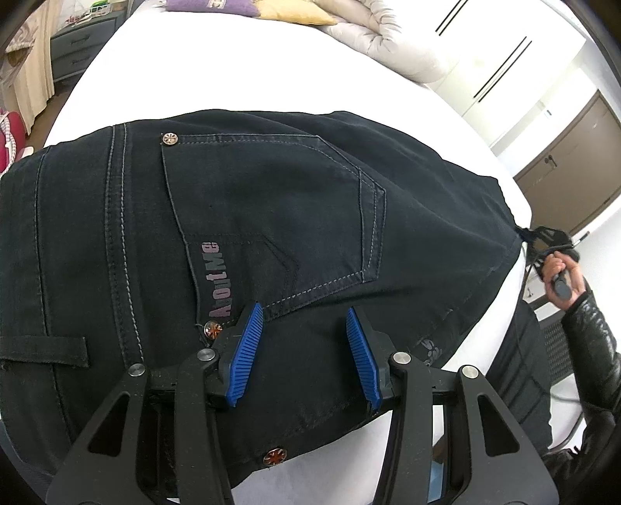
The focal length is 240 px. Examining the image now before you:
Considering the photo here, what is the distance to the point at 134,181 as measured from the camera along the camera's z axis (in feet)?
0.372

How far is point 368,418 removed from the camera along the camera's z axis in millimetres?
108

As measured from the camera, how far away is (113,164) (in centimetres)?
10.3

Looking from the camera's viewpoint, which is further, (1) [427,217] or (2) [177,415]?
(1) [427,217]

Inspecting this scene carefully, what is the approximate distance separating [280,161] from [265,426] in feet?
0.546

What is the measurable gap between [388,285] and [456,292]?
7.4 centimetres

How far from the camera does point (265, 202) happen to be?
0.490 ft

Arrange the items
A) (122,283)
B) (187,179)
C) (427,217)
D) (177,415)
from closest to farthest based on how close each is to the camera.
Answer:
(177,415) < (122,283) < (187,179) < (427,217)

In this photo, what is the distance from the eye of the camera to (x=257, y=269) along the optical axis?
0.430 feet

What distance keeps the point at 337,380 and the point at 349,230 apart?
100 millimetres

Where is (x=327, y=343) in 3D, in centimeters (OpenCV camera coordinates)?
(1.1, 4.8, 12.4)

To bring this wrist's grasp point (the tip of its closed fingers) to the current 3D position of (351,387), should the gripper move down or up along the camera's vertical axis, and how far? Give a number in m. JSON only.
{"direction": "down", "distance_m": 0.035}

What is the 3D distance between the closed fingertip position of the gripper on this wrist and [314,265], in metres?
0.033

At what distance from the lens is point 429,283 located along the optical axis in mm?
174

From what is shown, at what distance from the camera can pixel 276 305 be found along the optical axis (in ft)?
0.417

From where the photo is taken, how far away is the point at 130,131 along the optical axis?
0.387ft

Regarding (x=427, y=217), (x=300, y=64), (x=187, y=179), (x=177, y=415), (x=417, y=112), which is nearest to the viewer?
(x=177, y=415)

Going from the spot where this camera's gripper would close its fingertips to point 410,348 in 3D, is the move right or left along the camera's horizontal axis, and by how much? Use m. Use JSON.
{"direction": "right", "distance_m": 0.071}

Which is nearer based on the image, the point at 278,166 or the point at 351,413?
the point at 351,413

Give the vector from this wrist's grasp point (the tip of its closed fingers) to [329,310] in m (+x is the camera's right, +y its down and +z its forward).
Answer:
(0.013, -0.003, 0.005)

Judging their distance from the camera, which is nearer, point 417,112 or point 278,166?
point 278,166

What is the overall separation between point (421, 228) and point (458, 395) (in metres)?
0.156

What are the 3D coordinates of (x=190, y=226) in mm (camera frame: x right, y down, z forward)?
(-65, -16, 124)

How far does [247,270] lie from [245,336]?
4.4cm

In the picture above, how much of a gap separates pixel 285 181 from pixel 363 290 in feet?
0.298

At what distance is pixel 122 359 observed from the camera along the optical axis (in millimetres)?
79

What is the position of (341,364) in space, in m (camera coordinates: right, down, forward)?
(0.018, 0.058, 0.118)
